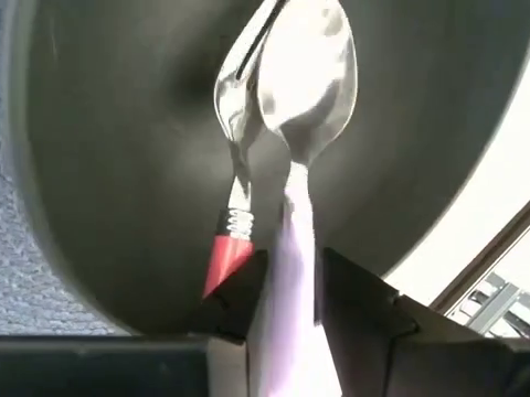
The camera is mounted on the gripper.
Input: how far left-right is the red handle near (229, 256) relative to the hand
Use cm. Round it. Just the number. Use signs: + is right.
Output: -2
